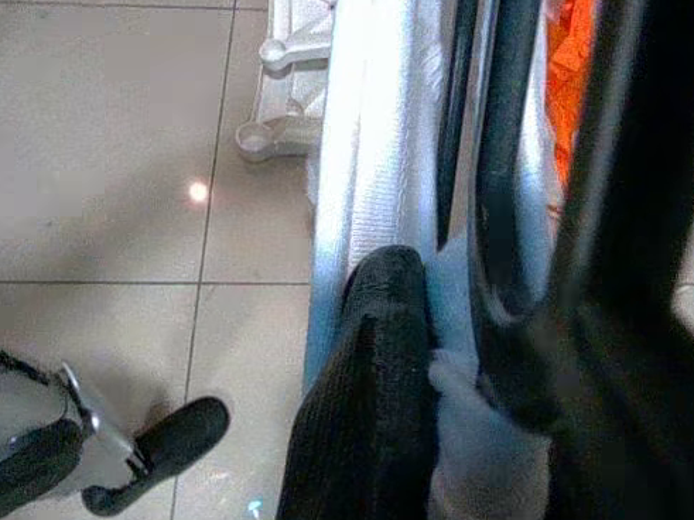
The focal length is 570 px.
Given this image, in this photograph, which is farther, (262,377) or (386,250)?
(262,377)

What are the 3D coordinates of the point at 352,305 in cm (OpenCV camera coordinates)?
(0.1, 0.7, 8.5)

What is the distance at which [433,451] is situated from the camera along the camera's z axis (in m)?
0.062

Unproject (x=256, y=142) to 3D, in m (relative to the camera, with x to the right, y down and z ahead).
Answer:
(-0.143, -0.187, 0.899)

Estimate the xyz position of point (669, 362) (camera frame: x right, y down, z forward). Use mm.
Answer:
(40, 13, 69)

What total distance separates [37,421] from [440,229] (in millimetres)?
409

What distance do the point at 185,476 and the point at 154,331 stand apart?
199 mm

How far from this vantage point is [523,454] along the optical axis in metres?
0.063

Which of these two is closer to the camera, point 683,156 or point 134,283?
point 683,156

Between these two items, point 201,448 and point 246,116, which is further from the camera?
point 246,116

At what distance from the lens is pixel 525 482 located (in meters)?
0.062

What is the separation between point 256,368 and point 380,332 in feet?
2.411

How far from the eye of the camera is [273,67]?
0.958 metres

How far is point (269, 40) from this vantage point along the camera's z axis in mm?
959

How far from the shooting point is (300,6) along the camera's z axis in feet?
3.246

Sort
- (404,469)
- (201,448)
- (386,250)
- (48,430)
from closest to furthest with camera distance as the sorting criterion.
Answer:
(404,469) < (386,250) < (48,430) < (201,448)

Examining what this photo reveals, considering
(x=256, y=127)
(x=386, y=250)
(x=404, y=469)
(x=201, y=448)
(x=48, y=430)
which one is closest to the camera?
(x=404, y=469)

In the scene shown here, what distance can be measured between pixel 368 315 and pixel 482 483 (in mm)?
24

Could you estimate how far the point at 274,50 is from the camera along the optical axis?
3.115 ft

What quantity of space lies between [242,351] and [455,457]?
751 mm

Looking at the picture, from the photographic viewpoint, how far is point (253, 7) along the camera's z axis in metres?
1.063

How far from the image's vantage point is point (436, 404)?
6.5 centimetres
